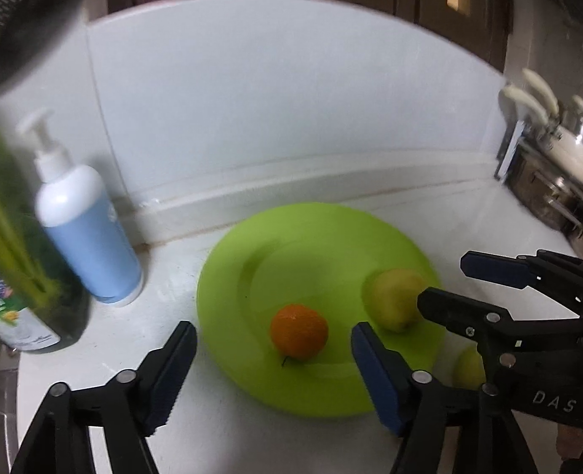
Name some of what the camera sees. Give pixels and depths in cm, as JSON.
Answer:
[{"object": "yellow-green fruit", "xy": [395, 299], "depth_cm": 17.6}, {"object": "white-and-blue pump bottle", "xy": [87, 229], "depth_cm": 14.1}, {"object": "lime-green plate", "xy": [319, 242], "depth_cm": 27.0}]

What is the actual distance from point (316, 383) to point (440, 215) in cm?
30.1

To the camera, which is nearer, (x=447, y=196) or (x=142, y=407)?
(x=142, y=407)

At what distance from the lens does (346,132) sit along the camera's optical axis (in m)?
0.29

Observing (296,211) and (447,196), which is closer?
(296,211)

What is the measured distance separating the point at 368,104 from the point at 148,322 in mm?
333

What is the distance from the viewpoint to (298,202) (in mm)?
314

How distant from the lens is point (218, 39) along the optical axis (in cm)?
17.1

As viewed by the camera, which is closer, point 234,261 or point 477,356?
point 477,356

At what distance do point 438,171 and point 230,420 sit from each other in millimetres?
449

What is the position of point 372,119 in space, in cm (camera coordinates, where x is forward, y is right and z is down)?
(29.1, 10.3, -14.8)

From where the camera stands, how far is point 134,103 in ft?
0.58

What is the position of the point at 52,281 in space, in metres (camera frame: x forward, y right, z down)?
(0.143, -0.196, 0.032)

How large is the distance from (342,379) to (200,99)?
26.1 centimetres

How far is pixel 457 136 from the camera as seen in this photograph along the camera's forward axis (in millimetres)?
369

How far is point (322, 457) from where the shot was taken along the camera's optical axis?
12.7 centimetres

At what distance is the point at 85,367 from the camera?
0.15 m

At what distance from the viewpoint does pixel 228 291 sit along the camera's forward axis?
208 mm
